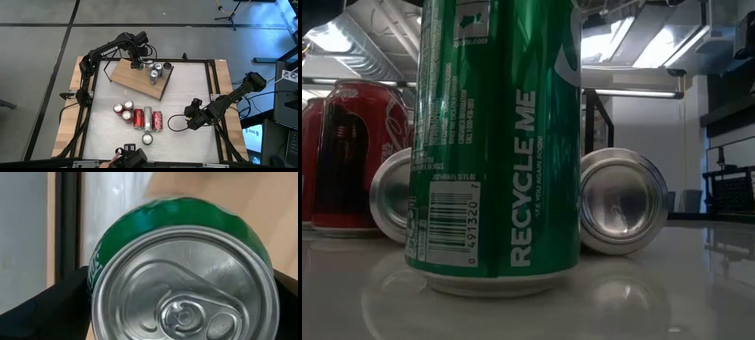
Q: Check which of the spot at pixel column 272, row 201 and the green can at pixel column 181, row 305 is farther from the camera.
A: The spot at pixel column 272, row 201
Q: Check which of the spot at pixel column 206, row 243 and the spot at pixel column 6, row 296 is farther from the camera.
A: The spot at pixel column 6, row 296
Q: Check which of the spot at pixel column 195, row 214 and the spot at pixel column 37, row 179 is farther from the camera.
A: The spot at pixel column 37, row 179
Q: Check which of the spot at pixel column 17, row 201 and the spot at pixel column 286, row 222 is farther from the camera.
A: The spot at pixel column 17, row 201
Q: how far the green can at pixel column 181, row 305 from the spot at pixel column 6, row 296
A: 1.427m
